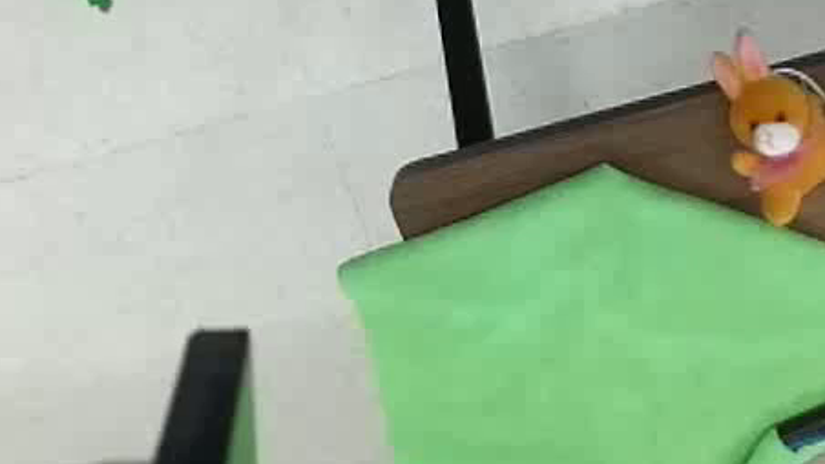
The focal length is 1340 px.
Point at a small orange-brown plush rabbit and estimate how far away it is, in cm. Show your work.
Location: (796, 141)
Edges: (720, 53), (821, 183)
Apparent span = √((821 - 720)² + (183 - 53)²) = 165 px
Physical span ≈ 8.2 cm
Distance = focal length · physical span / apparent span = 1340 · 8.2 / 165 = 66.6 cm
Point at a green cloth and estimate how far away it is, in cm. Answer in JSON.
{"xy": [608, 324], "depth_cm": 73.3}
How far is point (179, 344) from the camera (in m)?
1.69
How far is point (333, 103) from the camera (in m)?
1.51
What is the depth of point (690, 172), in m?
0.69
